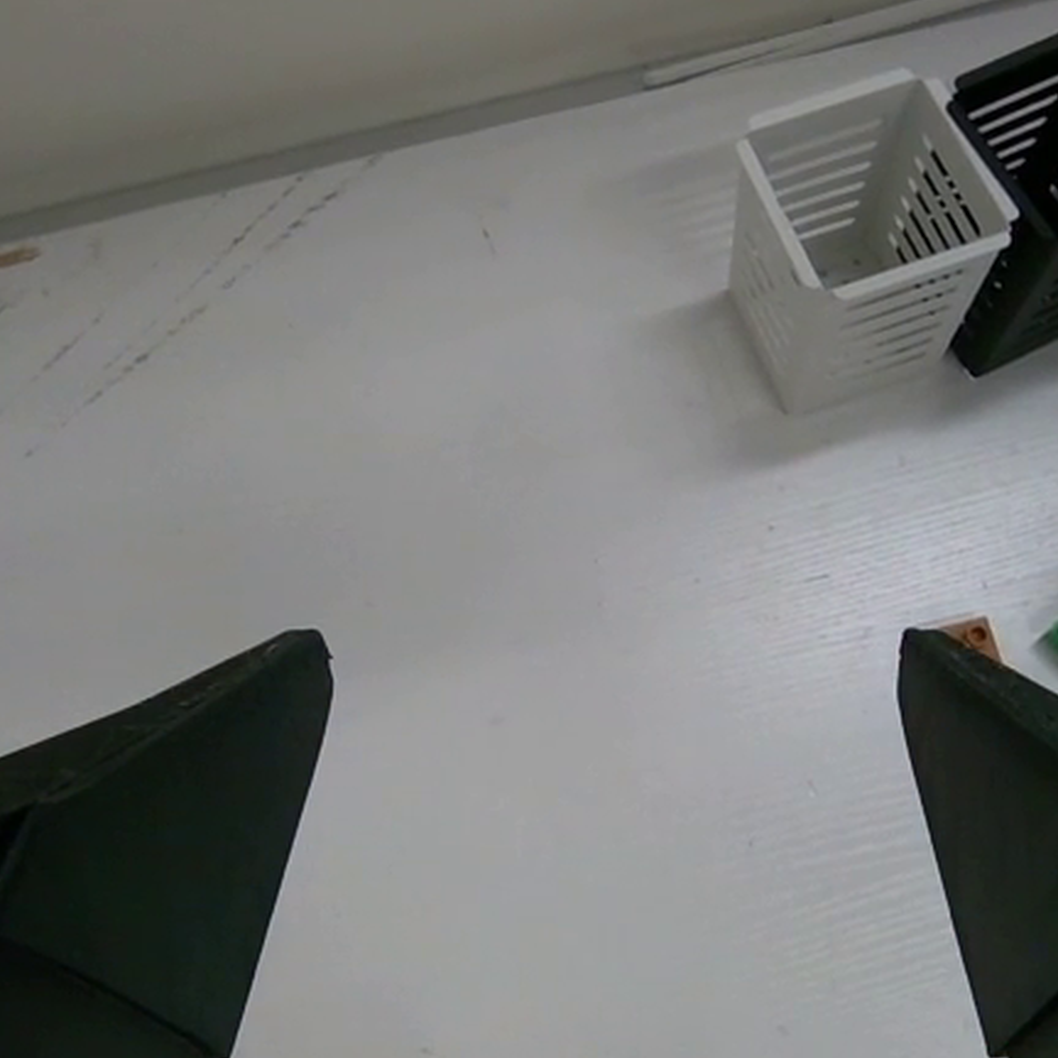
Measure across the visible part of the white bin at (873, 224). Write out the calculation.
Real span ≈ 12.9 cm
Edges: (821, 95), (915, 377)
Span in pixels = √((915 − 821)² + (377 − 95)²) = 297 px
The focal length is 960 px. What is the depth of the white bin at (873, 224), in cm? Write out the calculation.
Depth = focal length × real span / span in pixels = 960 × 12.9 / 297 = 41.7 cm
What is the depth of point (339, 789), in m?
0.394
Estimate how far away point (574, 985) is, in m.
0.370
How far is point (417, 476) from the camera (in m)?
0.436
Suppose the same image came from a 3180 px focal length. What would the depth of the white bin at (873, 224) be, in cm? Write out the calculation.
Depth = focal length × real span / span in pixels = 3180 × 12.9 / 297 = 138.1 cm
